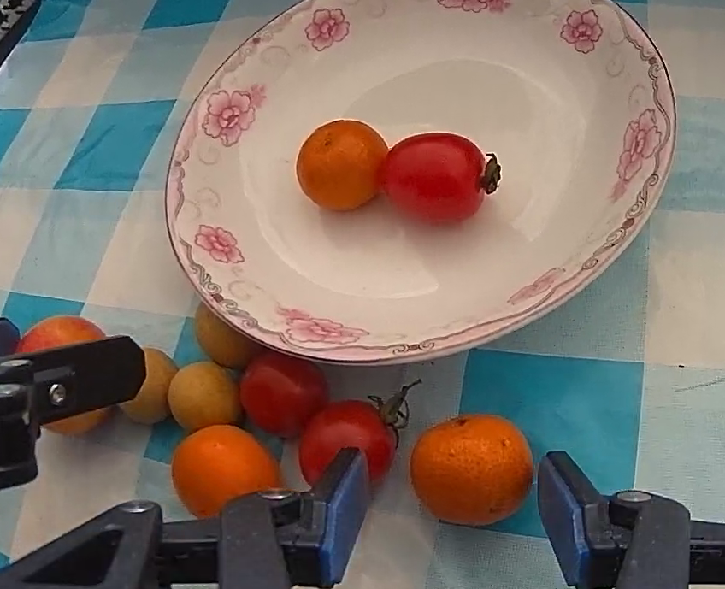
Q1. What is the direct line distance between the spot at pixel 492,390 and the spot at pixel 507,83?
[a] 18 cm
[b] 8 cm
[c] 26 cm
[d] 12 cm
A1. d

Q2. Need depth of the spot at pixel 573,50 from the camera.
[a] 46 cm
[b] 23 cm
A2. b

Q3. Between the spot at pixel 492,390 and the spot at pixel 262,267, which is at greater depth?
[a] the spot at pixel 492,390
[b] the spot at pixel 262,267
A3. b

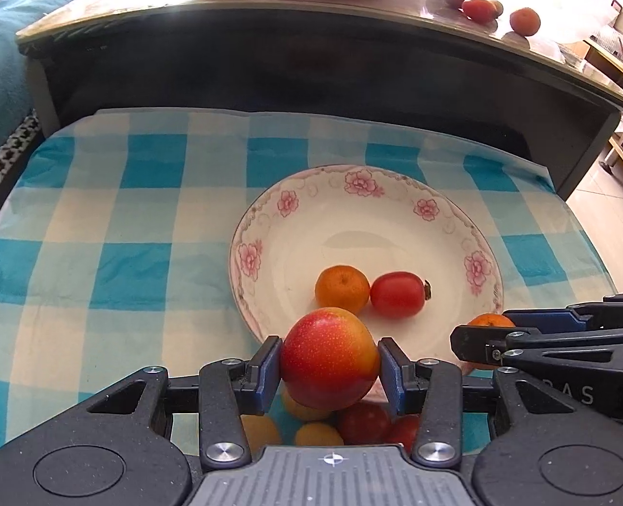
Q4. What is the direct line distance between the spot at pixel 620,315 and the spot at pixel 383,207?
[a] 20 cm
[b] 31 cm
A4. a

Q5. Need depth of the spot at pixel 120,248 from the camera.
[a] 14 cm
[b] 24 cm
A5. b

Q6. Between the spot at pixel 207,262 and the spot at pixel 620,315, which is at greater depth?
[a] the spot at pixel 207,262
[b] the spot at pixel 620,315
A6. a

